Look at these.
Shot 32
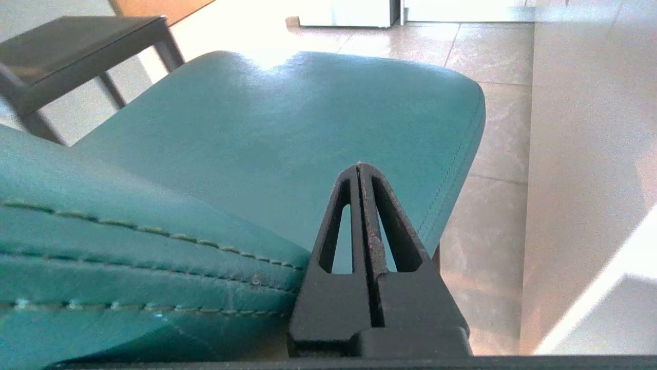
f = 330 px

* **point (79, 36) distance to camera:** 0.7 metres
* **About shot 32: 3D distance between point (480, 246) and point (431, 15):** 1.6 metres
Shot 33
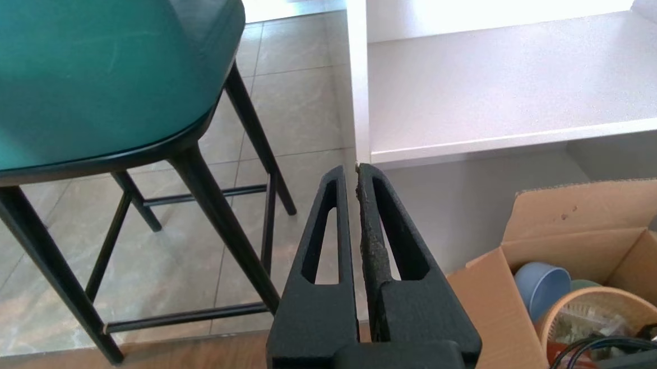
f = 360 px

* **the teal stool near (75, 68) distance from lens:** 0.3 metres
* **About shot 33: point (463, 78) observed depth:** 0.6 metres
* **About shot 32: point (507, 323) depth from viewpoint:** 0.7 metres
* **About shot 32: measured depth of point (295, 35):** 2.3 metres
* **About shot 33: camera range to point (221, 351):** 0.8 metres
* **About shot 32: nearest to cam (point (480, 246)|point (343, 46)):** point (480, 246)
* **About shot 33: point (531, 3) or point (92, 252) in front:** point (531, 3)
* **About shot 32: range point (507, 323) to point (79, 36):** 1.2 metres
